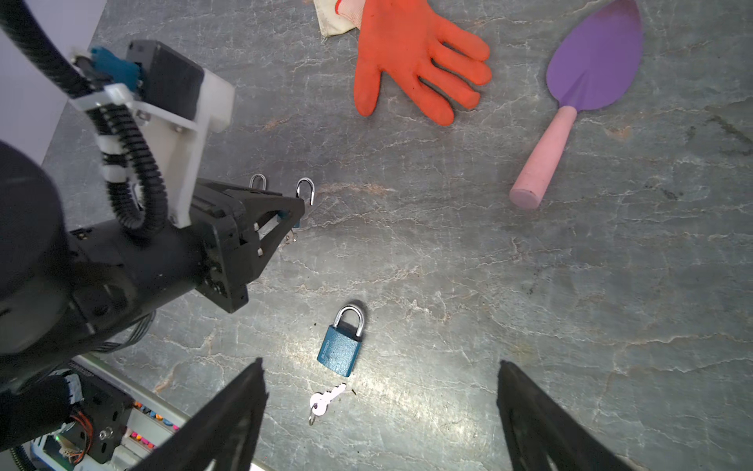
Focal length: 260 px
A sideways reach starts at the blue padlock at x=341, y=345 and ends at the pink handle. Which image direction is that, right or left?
right
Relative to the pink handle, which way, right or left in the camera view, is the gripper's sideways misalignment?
left
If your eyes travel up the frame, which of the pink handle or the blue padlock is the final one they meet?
the pink handle
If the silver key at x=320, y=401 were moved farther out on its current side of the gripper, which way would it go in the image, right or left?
left
